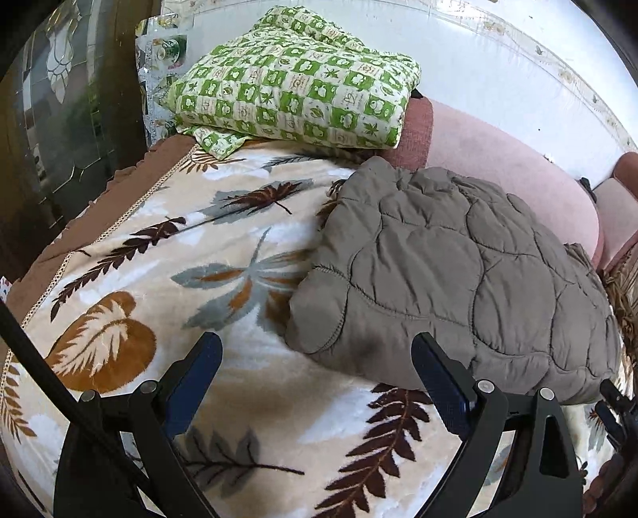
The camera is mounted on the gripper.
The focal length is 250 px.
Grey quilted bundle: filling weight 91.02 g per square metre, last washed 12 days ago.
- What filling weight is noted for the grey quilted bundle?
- Its noted filling weight is 91.02 g per square metre.
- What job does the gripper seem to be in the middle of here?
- It seems to be handling or tidying the bedding.
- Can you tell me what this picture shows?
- Two dark gripper jaws reach over a cream leaf-patterned blanket on which a grey quilted bundle and a green-and-white checked folded cloth or pillow rest, with pink cushions behind.
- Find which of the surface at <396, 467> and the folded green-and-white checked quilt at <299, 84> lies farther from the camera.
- The folded green-and-white checked quilt at <299, 84>.
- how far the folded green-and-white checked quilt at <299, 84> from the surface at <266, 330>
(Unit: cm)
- 37.9 cm.
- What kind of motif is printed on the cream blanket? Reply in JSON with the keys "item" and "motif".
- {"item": "cream blanket", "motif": "leaves"}
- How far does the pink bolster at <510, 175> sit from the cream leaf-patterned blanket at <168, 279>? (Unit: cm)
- 63.7 cm.
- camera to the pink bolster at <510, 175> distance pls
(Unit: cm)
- 38.4 cm.
